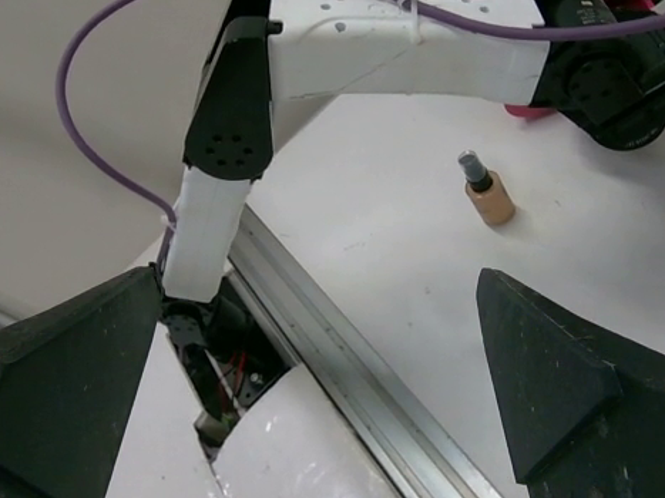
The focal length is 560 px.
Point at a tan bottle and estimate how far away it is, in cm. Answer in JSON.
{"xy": [484, 188], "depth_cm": 55.5}
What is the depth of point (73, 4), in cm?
69.5
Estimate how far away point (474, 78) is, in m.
0.374
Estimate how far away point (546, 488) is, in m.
0.101
